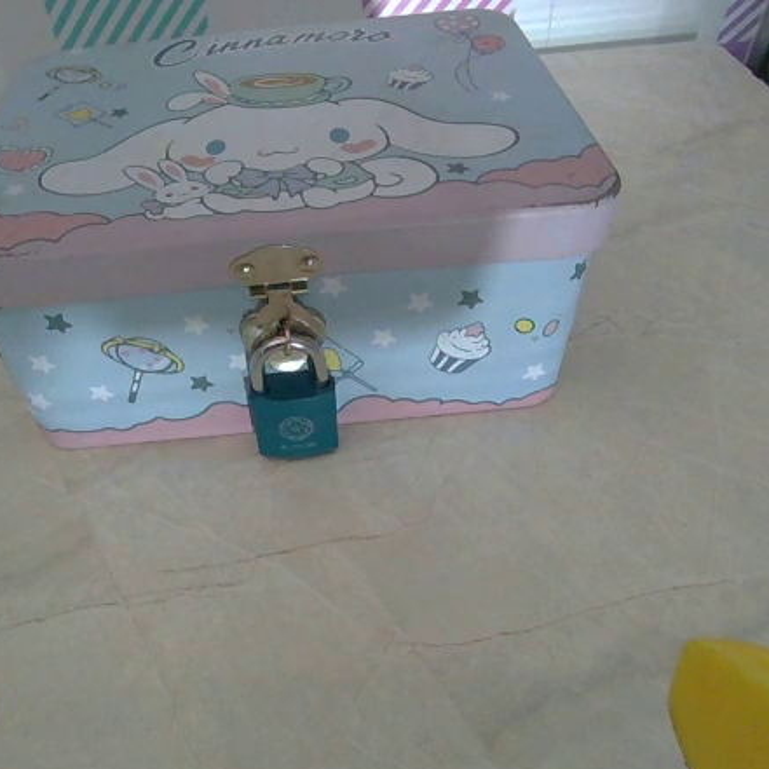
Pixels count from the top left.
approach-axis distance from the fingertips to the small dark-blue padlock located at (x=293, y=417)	0.111 m
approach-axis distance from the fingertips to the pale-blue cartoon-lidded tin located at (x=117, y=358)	0.112 m
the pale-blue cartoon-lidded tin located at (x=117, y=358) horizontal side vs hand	left
